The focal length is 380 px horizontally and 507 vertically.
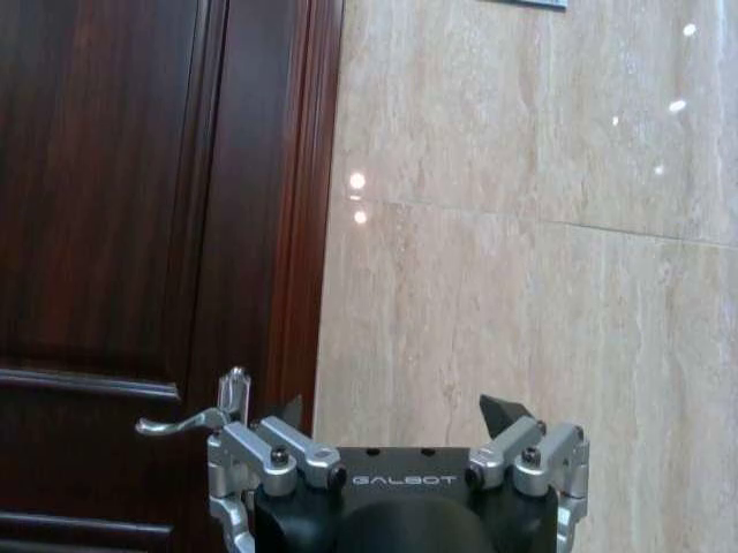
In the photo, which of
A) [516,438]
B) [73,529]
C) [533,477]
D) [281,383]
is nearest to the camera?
[533,477]

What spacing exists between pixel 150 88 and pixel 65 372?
1.039 ft

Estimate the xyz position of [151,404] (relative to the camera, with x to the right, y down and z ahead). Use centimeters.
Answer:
(-29.2, 12.1, 49.4)

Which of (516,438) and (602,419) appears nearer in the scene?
(516,438)

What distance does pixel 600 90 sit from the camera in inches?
17.90

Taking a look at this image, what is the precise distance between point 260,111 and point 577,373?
486 mm

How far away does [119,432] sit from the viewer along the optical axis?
0.491 meters

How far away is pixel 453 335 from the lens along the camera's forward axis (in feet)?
1.386

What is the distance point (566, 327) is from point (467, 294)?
117mm

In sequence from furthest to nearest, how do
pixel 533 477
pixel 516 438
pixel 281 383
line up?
1. pixel 281 383
2. pixel 516 438
3. pixel 533 477

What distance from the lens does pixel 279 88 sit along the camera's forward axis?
0.540 metres

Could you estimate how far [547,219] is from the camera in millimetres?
438

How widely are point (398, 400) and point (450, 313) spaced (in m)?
0.093

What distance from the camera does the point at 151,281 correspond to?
1.676ft

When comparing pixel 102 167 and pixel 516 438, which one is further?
pixel 102 167

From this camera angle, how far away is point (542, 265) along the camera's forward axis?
0.432 metres

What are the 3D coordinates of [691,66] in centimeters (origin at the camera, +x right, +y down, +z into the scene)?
(39.5, -20.2, 46.1)

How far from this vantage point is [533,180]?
17.39 inches

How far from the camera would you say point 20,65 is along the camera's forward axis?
53.6cm

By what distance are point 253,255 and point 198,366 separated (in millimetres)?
133

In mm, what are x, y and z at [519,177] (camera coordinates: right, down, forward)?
(174, -93, 442)

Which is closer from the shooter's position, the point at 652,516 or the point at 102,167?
the point at 652,516

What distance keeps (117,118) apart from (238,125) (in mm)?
173
